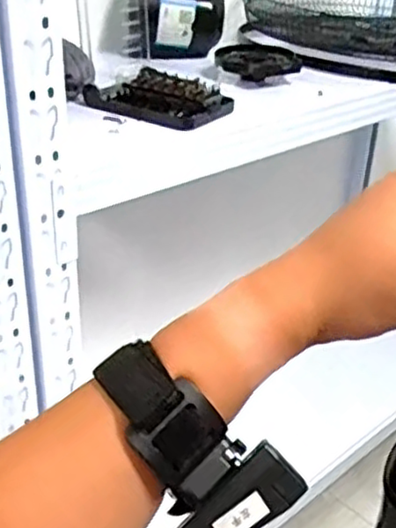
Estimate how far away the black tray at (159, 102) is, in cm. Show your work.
Endpoints: (90, 85), (224, 116)
Physical size: about 16.5 cm
Apparent size = sqrt((224 - 90)^2 + (116 - 85)^2) = 138 px
Focal length: about 690 px
Distance from the camera = focal length * physical size / apparent size = 690 * 16.5 / 138 = 82.5 cm
